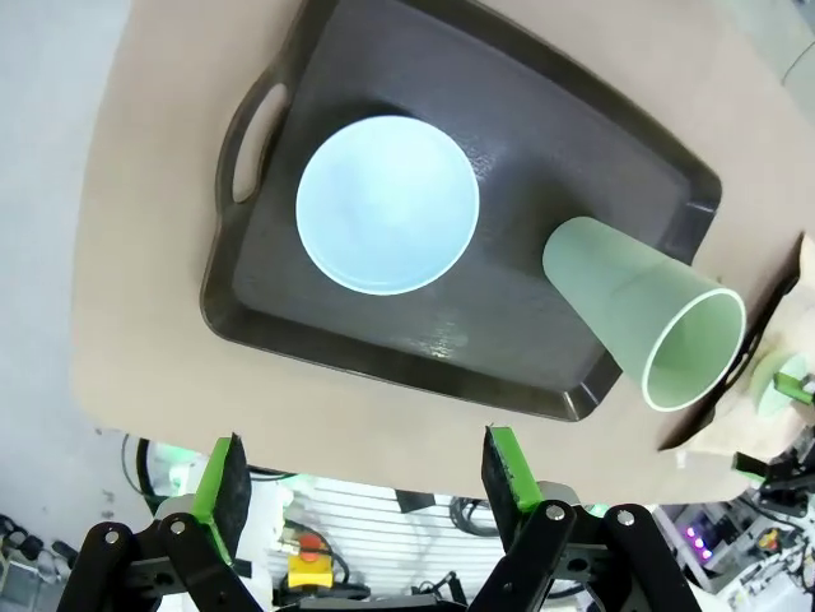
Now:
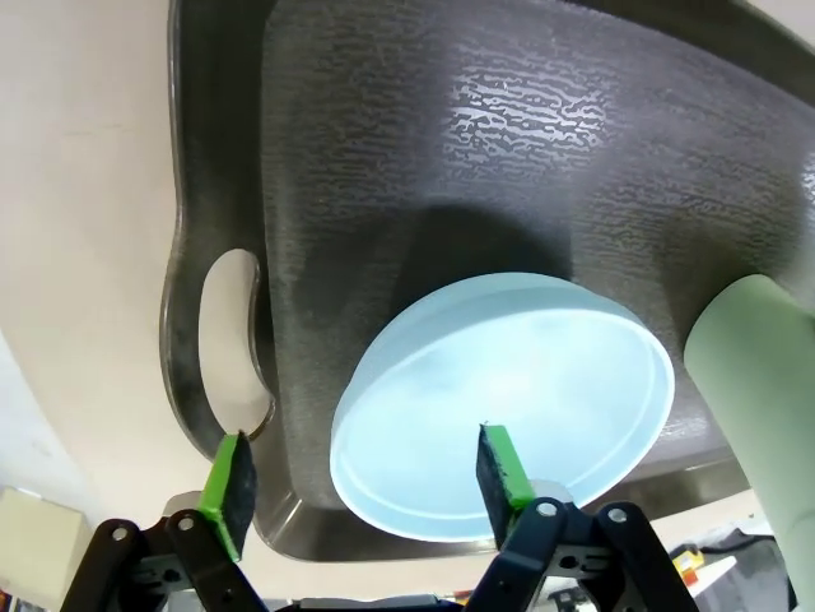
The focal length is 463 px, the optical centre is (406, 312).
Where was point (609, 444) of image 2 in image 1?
[444, 251]
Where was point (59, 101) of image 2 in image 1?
out of view
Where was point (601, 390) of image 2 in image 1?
[443, 215]
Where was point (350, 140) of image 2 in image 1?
[353, 60]
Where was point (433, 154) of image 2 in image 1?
[386, 78]
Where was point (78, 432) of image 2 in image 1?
[103, 194]
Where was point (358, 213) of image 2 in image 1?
[344, 94]
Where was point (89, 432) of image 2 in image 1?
[113, 195]
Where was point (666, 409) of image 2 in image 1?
[476, 218]
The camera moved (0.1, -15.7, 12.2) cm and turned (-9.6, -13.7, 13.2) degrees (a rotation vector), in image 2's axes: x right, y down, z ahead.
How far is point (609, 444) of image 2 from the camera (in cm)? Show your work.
Match in image 1: (444, 251)
Lens distortion: too large to triangulate
Depth by eye ≈ 16.6 cm
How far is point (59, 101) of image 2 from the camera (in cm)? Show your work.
Match in image 1: out of view, so can't triangulate
Depth by eye ≈ 10.8 cm
